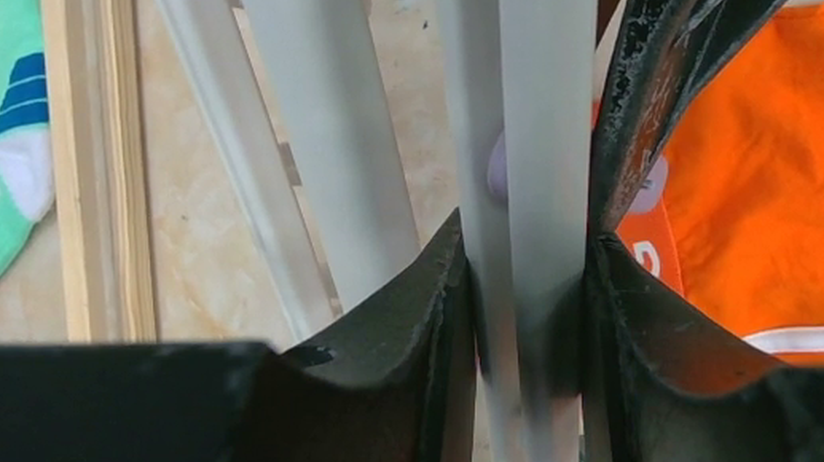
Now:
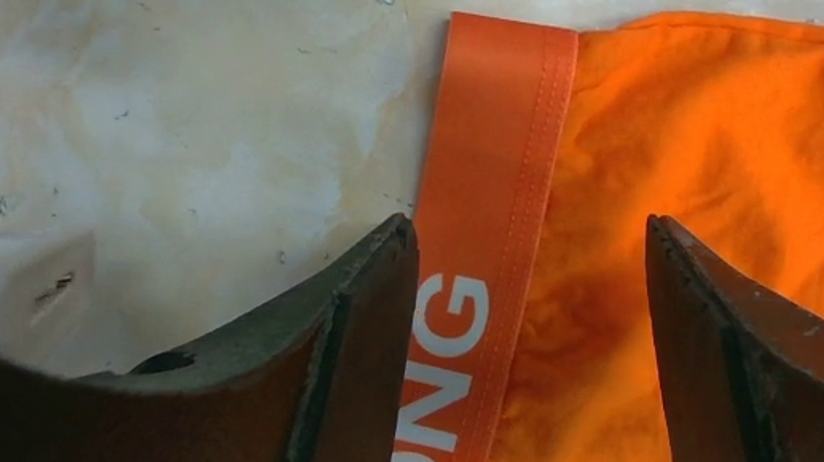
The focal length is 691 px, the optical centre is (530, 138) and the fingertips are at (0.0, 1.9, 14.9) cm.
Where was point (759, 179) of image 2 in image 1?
[775, 115]
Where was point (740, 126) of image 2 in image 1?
[747, 91]
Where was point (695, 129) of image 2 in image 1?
[720, 106]
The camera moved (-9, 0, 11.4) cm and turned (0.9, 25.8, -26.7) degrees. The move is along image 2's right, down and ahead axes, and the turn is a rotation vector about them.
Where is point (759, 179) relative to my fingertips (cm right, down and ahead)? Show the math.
Same point in image 1: (775, 115)
Lens distortion: small
With the camera's turn undone = (775, 115) rotated by (-0.9, -25.8, 26.7) degrees = (447, 163)
Shift in x = 447 - 759 = -312 px
Pixels from centre = 447 - 530 = -83 px
Depth = (focal length × move right - pixels from centre × move ahead) / shift = (691 × (-9) - (-83) × 11.4) / (-312) = (-6219 - (-946.2)) / (-312) = -5272.8 / (-312) = 16.9 cm
Right of the camera = (x - centre x) × depth / focal length = (759 - 530) × 16.9 / 691 = 5.6 cm
Down from the camera = (y - centre y) × depth / focal length = (179 - 138) × 16.9 / 691 = 1.0 cm
From the fingertips = (right, down, depth) - fingertips = (5.6, 1.0, 16.9) - (0.0, 1.9, 14.9) = (5.6, -0.9, 2.0) cm
Would the fingertips close on that exact spot? no
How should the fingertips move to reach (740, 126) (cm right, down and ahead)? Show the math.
Same point in image 1: (747, 91)
Lens distortion: small
With the camera's turn undone = (747, 91) rotated by (-0.9, -25.8, 26.7) degrees = (435, 131)
Shift in x = 435 - 740 = -305 px
Pixels from centre = 435 - 530 = -95 px
Depth = (focal length × move right - pixels from centre × move ahead) / shift = (691 × (-9) - (-95) × 11.4) / (-305) = (-6219 - (-1083)) / (-305) = -5136 / (-305) = 16.8 cm
Right of the camera = (x - centre x) × depth / focal length = (740 - 530) × 16.8 / 691 = 5.1 cm
Down from the camera = (y - centre y) × depth / focal length = (126 - 138) × 16.8 / 691 = -0.3 cm
From the fingertips = (right, down, depth) - fingertips = (5.1, -0.3, 16.8) - (0.0, 1.9, 14.9) = (5.1, -2.2, 1.9) cm
Would the fingertips close on that exact spot? no
